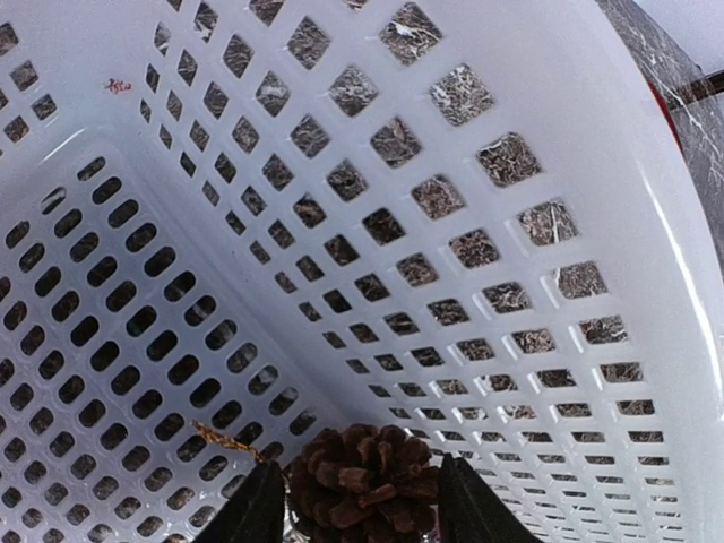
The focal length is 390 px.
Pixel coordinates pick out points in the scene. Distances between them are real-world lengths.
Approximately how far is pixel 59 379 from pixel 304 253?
8.4cm

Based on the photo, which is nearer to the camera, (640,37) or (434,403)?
(434,403)

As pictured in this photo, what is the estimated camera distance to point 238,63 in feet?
0.20

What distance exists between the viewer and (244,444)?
109mm

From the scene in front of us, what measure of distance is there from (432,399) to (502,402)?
0.02 metres

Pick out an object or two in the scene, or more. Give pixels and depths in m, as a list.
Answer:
- brown pine cone (364,470): 0.092 m

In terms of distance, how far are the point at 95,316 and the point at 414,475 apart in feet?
0.33

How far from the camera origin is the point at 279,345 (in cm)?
11.6

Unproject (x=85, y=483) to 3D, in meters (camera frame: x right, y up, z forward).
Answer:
(-0.083, -0.065, 0.088)

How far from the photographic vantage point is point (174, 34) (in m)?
0.07

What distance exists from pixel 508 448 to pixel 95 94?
151 millimetres

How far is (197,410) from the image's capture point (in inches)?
4.13

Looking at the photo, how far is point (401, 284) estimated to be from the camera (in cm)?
7.5

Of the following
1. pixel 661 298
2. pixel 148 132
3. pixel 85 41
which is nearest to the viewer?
pixel 661 298

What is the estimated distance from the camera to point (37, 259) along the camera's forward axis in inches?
3.53

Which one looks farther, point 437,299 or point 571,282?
point 437,299

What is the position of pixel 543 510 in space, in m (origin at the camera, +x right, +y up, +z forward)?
(0.064, -0.079, 0.102)

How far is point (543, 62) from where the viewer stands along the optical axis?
1.45 inches
